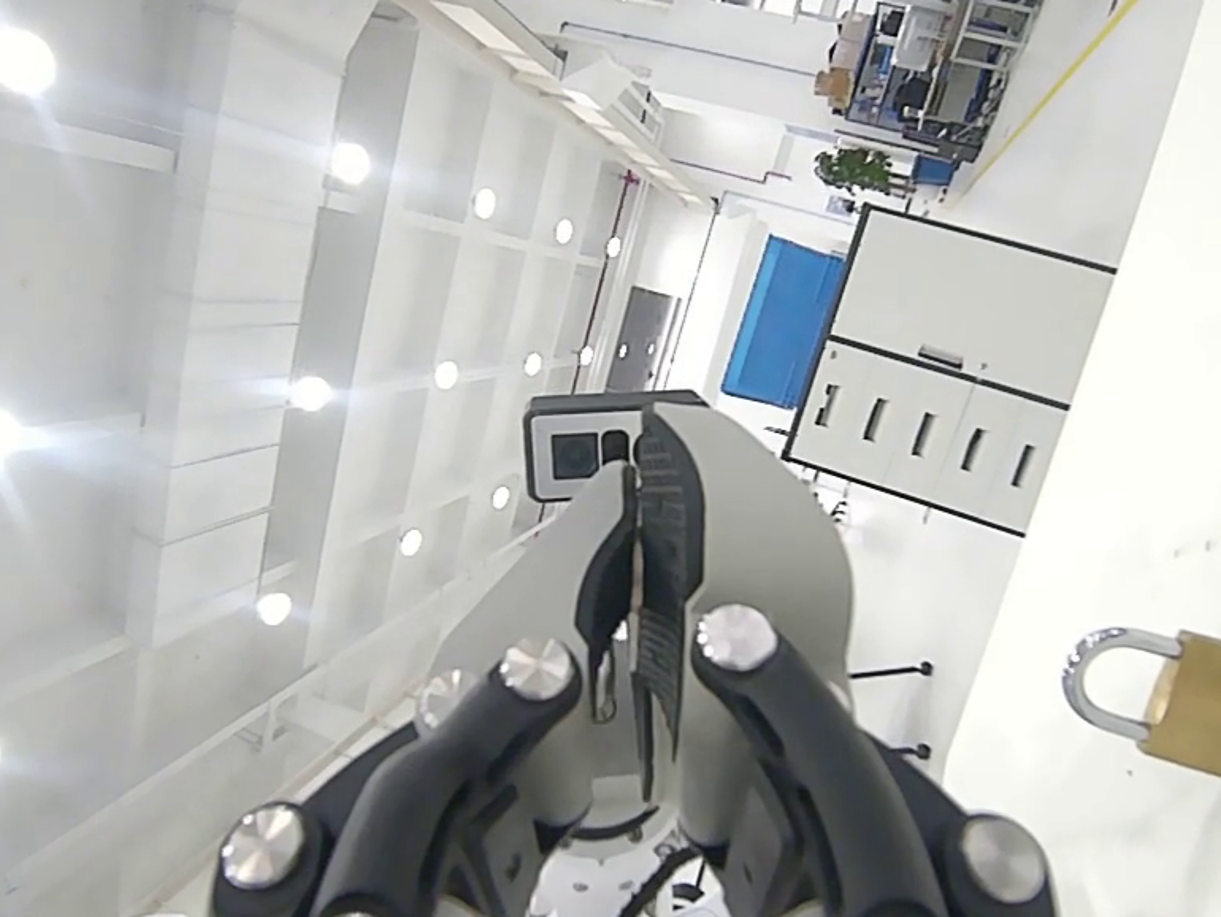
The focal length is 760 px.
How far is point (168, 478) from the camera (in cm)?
357.6
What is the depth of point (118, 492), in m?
3.43
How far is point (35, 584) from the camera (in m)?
3.19
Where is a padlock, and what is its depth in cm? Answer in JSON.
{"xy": [1217, 692], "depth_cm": 23.5}
